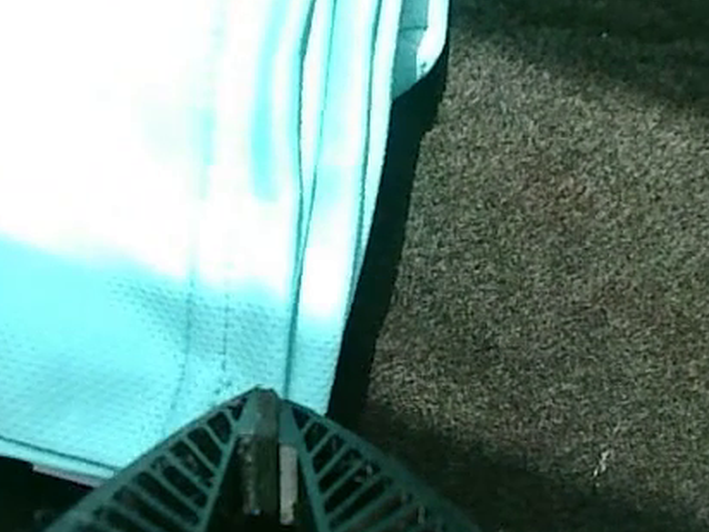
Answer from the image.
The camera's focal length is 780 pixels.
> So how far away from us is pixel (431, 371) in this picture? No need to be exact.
Pixel (431, 371) sits about 0.16 m away.
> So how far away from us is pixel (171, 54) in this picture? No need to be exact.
Pixel (171, 54) sits about 0.14 m away.
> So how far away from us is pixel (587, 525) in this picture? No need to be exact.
Pixel (587, 525) sits about 0.16 m away.
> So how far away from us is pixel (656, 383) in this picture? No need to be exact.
Pixel (656, 383) sits about 0.16 m away.
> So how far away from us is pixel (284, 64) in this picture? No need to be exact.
Pixel (284, 64) sits about 0.14 m away.
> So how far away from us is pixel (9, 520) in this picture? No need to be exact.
Pixel (9, 520) sits about 0.15 m away.
